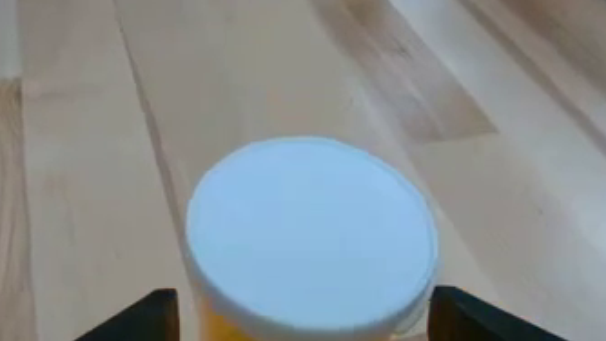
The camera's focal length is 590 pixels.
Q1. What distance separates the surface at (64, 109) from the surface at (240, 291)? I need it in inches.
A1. approximately 6.1 in

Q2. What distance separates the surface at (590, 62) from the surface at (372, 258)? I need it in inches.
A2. approximately 9.1 in

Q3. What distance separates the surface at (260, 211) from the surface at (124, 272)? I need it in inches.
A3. approximately 3.3 in

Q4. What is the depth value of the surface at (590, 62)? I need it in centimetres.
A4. approximately 28.6 cm

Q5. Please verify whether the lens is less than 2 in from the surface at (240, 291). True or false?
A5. false

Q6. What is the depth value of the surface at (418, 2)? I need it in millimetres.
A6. approximately 308 mm

